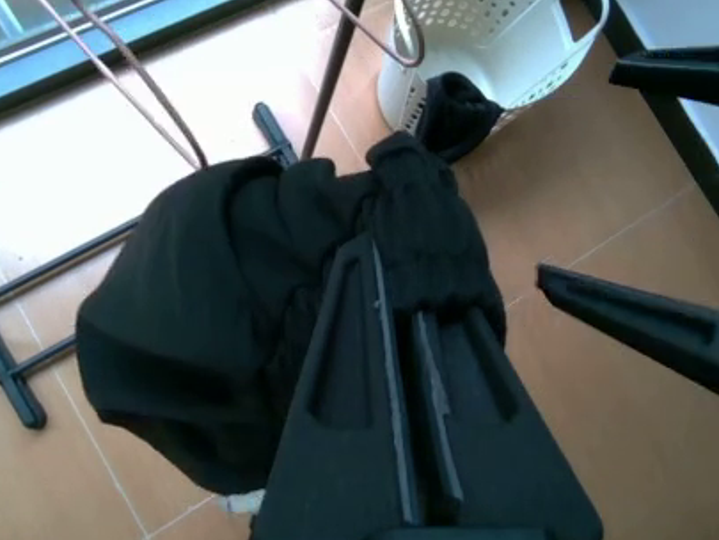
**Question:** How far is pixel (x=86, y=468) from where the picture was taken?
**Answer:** It's 117.5 cm away.

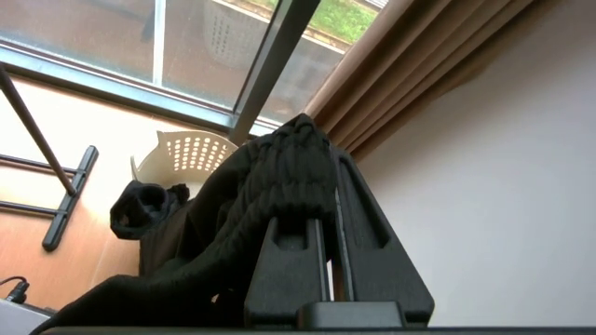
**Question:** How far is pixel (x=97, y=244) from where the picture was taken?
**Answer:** It's 106.7 cm away.

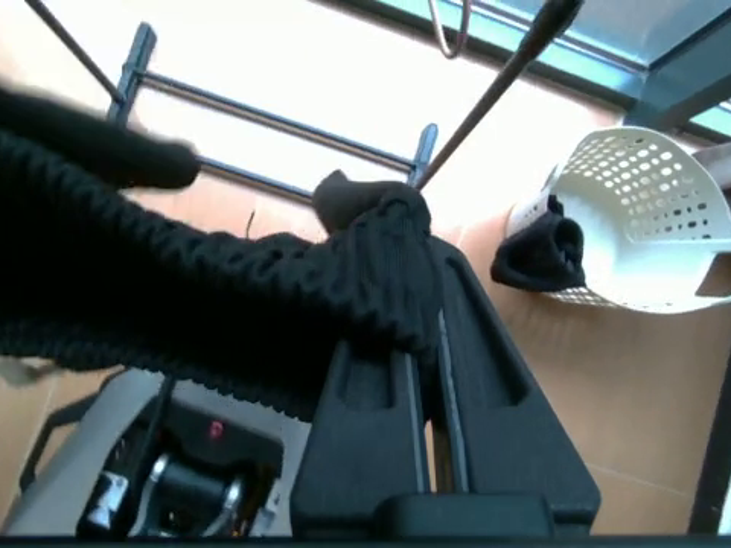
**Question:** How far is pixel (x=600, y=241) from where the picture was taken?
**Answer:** It's 131.4 cm away.

